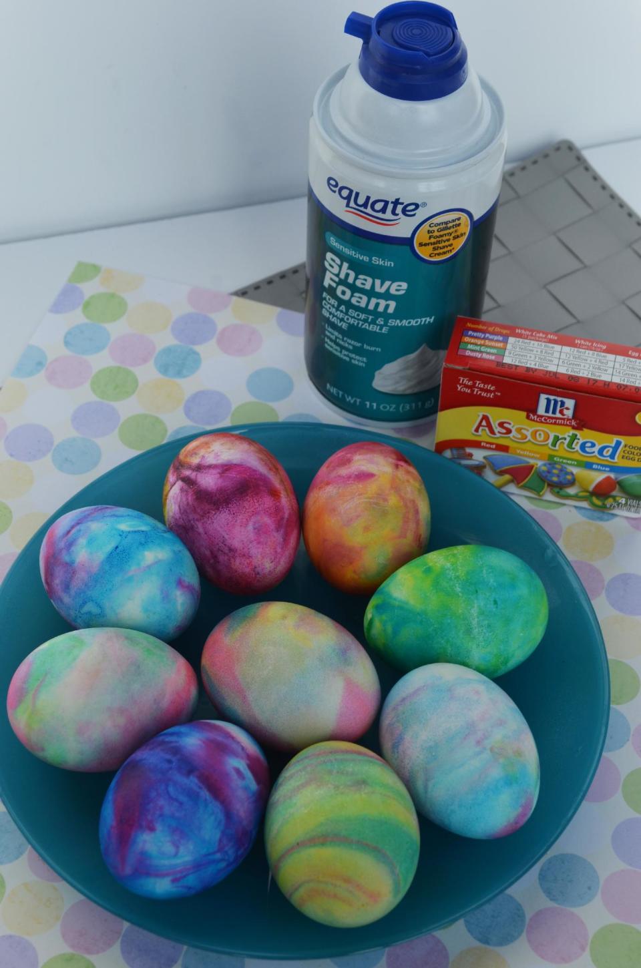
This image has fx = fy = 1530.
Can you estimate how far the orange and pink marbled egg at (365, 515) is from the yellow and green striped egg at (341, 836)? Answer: 11.2 cm
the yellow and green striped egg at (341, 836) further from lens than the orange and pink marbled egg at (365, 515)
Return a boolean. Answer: false
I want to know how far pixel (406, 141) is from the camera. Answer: 49.6 cm
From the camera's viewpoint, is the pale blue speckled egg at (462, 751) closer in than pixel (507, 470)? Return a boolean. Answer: true
